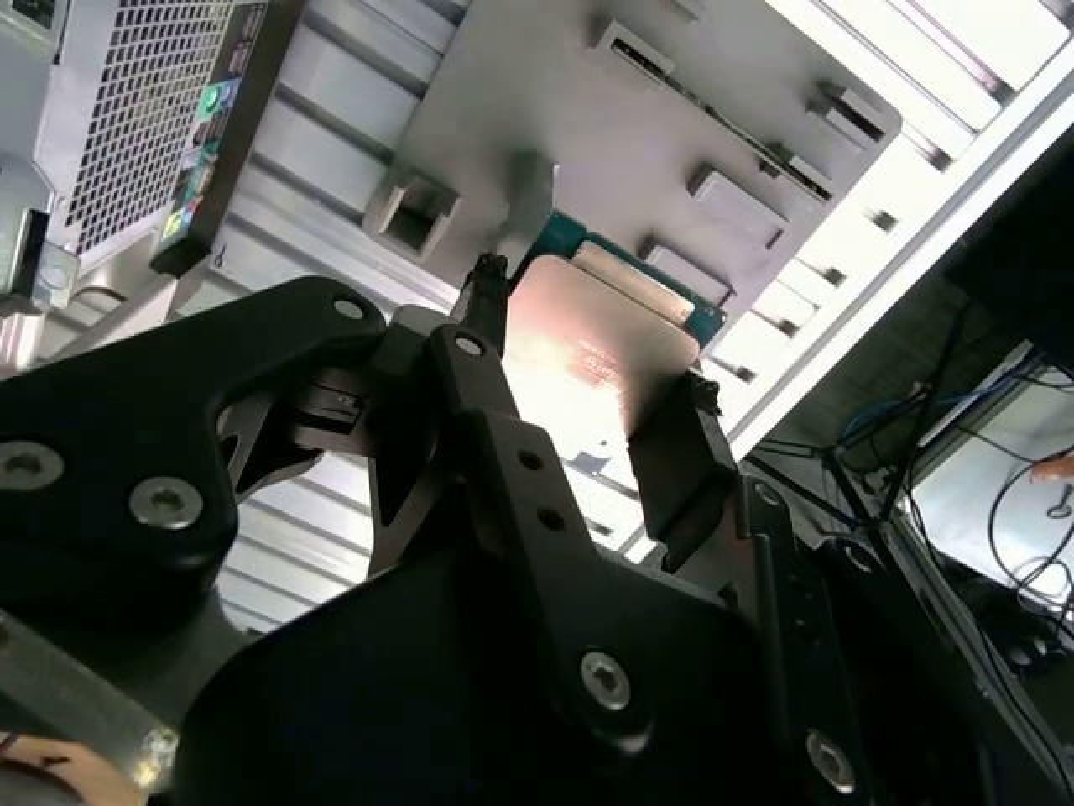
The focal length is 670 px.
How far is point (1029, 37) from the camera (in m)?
0.32
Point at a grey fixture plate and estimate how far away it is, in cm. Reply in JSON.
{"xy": [524, 83], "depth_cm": 33.4}
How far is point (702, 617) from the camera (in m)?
0.09
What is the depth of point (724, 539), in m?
0.11
